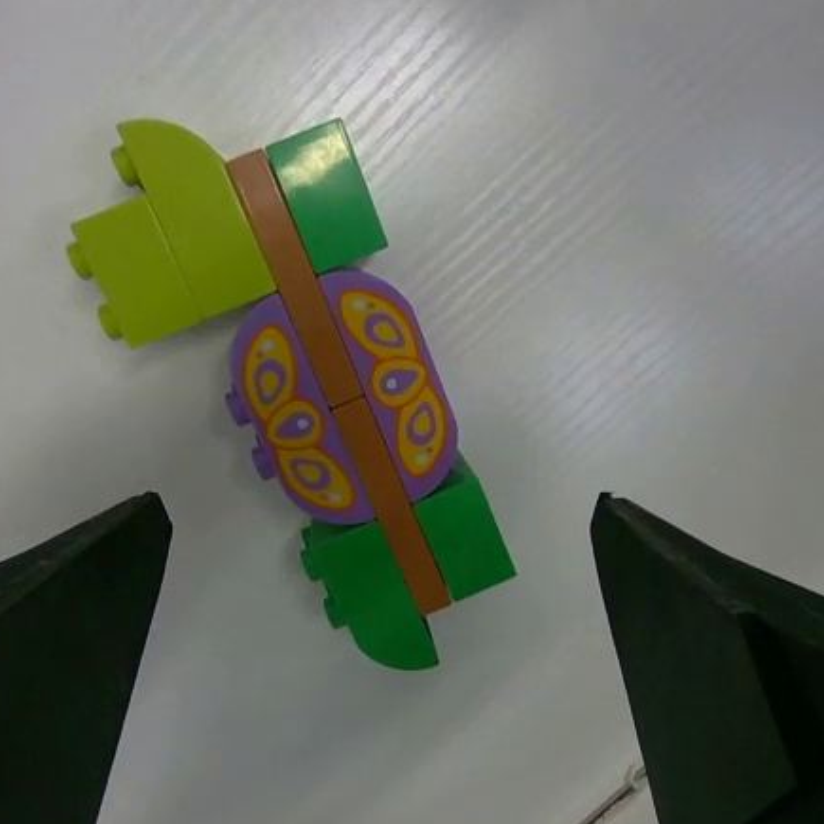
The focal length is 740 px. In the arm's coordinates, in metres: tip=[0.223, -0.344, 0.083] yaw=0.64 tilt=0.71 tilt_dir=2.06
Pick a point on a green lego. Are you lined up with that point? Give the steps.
Green lego: pixel (317, 169)
Going straight down, the gripper lands at: (363, 462)
Error right in the picture ≈ -0.009 m
Error up in the picture ≈ 0.072 m
Picture right, in the arm's axes = (cos(yaw), sin(yaw)) = (cos(0.64), sin(0.64)) = (0.802, 0.597)
Picture up, in the arm's axes = (-sin(yaw), cos(yaw)) = (-0.597, 0.802)
Move = error right * picture right + error up * picture up = -0.009 * (0.802, 0.597) + 0.072 * (-0.597, 0.802) = (-0.050, 0.052) m
New position = tip + move = (0.223, -0.344) + (-0.050, 0.052) = (0.173, -0.292) m
Distance to move = sqrt((-0.050)^2 + 0.052^2) = 0.072 m
Lined up (within 0.02 m)? 0.072 >= 0.02, so no
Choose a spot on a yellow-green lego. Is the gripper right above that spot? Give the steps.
Yellow-green lego: pixel (120, 247)
Going straight down, the gripper lands at: (363, 462)
Error right in the picture ≈ -0.055 m
Error up in the picture ≈ 0.055 m
Picture right, in the arm's axes = (cos(yaw), sin(yaw)) = (cos(0.64), sin(0.64)) = (0.802, 0.597)
Picture up, in the arm's axes = (-sin(yaw), cos(yaw)) = (-0.597, 0.802)
Move = error right * picture right + error up * picture up = -0.055 * (0.802, 0.597) + 0.055 * (-0.597, 0.802) = (-0.077, 0.011) m
New position = tip + move = (0.223, -0.344) + (-0.077, 0.011) = (0.146, -0.333) m
Distance to move = sqrt((-0.077)^2 + 0.011^2) = 0.078 m
Lined up (within 0.02 m)? 0.078 >= 0.02, so no
